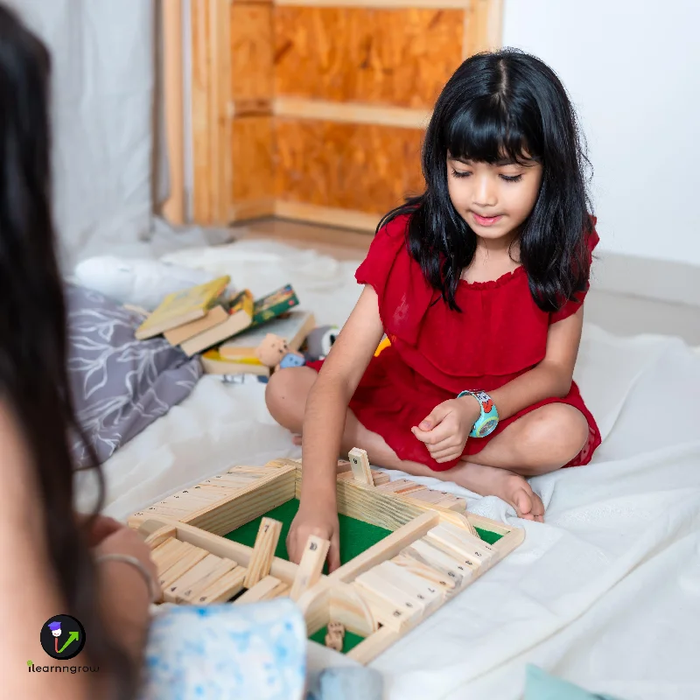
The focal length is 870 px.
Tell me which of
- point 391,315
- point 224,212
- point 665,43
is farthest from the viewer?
point 224,212

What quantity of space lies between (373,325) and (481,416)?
0.19 m

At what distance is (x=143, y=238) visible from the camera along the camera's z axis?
269cm

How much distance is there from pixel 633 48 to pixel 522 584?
176 centimetres

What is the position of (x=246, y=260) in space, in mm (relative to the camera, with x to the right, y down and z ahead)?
(-271, -235, 2273)

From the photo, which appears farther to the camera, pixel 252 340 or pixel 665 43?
pixel 665 43

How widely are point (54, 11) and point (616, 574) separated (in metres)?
2.10

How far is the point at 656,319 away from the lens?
2.12 meters

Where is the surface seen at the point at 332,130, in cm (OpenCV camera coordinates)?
(-6, -80, 315)

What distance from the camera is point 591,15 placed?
2.26 metres

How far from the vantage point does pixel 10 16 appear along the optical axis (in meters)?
0.42

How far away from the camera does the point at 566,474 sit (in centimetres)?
117

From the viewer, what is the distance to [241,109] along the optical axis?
306 cm

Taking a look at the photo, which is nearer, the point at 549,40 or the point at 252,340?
the point at 252,340

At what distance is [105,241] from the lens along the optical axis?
8.38 feet

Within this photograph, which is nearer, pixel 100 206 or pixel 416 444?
pixel 416 444

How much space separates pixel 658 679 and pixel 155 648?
465mm

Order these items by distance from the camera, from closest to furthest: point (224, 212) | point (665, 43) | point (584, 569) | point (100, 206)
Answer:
point (584, 569) → point (665, 43) → point (100, 206) → point (224, 212)

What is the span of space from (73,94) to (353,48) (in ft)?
3.45

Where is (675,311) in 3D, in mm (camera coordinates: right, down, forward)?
(826, -99, 2209)

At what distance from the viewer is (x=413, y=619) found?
805mm

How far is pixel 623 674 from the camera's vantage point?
0.79 metres

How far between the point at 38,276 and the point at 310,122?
2.85 m
